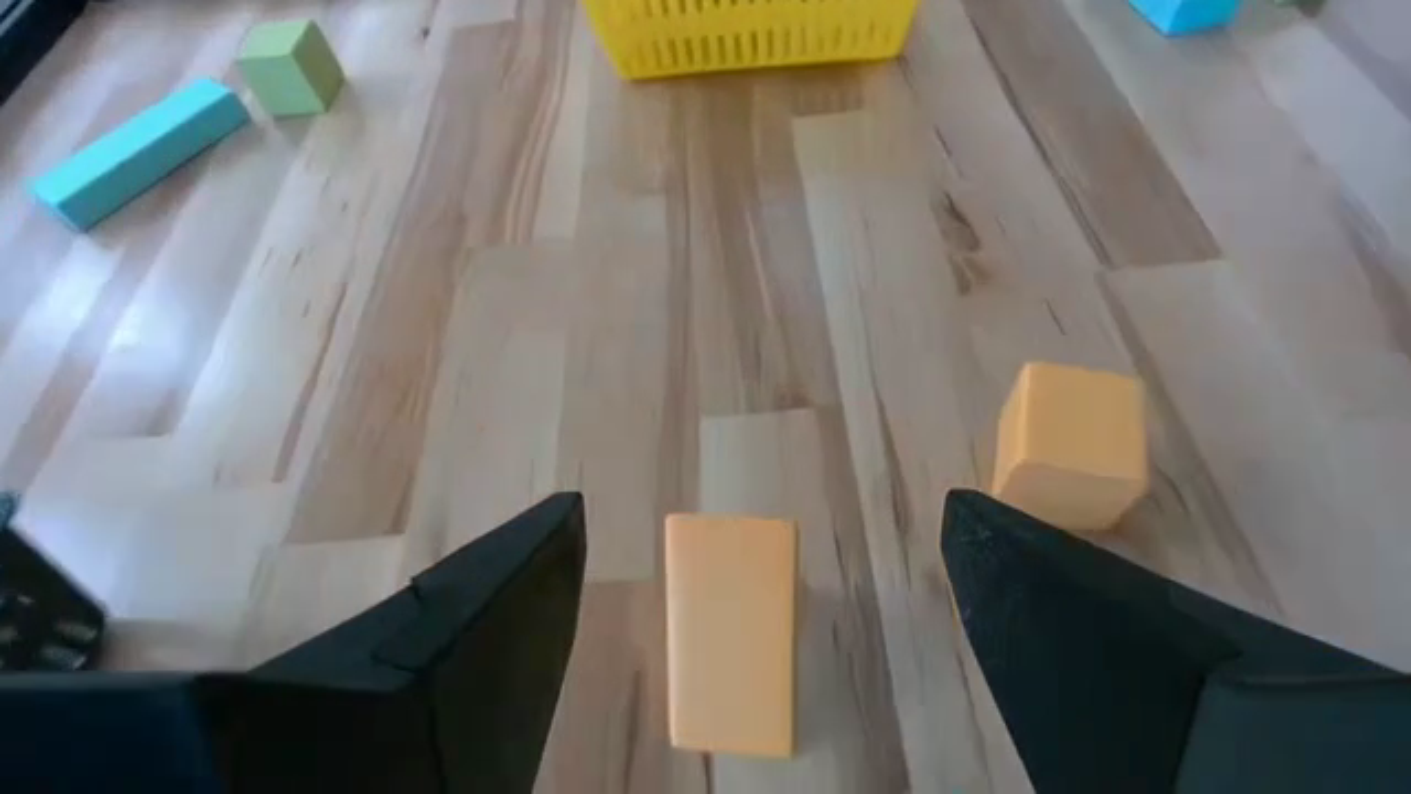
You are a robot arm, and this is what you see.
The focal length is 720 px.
Judging from the image, the orange bar is about 52 mm long.
The orange bar appears at a camera distance of 154 mm.
The orange bar measures 28 mm across.
